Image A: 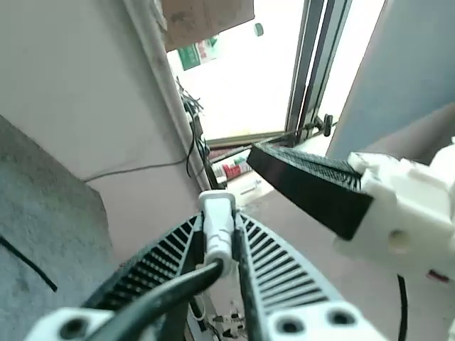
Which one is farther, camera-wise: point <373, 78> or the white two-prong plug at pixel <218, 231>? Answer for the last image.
point <373, 78>
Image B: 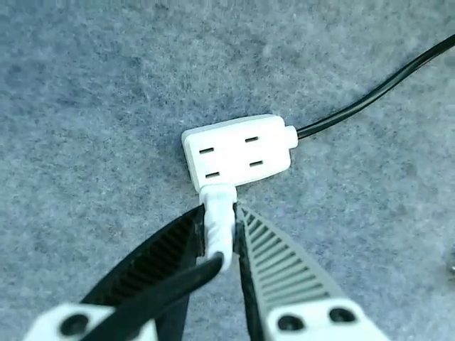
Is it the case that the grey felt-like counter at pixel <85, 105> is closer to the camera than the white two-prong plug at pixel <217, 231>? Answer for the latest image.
nope
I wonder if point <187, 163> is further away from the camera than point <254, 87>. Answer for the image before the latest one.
nope
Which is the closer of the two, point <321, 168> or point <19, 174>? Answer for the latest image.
point <19, 174>
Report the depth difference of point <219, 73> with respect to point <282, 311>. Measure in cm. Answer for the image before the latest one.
approximately 132.6 cm
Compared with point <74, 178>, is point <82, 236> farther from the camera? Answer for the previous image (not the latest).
nope
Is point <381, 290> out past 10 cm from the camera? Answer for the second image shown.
yep
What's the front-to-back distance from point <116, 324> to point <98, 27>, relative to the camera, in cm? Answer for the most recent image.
approximately 7.6 cm
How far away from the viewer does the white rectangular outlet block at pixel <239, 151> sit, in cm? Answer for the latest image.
approximately 15.4 cm
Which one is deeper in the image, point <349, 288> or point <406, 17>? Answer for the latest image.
point <349, 288>
